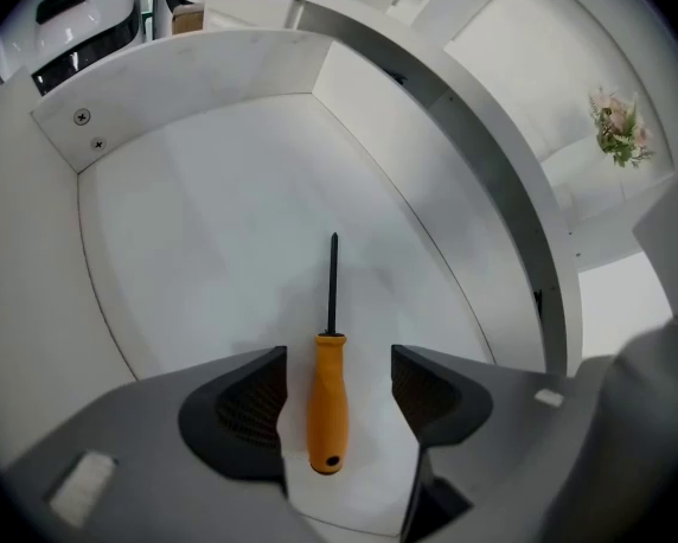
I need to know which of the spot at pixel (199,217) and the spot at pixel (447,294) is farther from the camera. spot at pixel (447,294)
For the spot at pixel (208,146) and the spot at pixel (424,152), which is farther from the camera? spot at pixel (424,152)
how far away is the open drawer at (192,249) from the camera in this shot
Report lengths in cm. 10.0
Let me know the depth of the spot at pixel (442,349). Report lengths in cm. 17.1
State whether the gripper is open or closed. Open
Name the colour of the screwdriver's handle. Orange
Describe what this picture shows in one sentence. A gripper is positioned over an open white drawer that holds a single screwdriver, with a small bunch of flowers visible off to the right.
